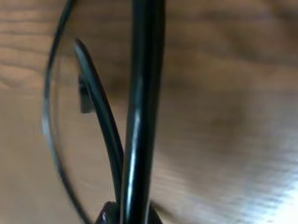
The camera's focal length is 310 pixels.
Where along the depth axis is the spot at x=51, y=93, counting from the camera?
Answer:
Estimated at 24.0 centimetres.
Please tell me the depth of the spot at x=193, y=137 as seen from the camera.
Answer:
I'd estimate 16.5 centimetres.
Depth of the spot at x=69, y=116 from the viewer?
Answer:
Depth: 23.0 centimetres.
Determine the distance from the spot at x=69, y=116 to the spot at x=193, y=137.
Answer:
They're about 10.8 centimetres apart.
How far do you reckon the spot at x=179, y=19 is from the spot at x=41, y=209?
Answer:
Straight line: 22.6 centimetres.
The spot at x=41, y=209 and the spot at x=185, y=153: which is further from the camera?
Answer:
The spot at x=41, y=209, by depth.
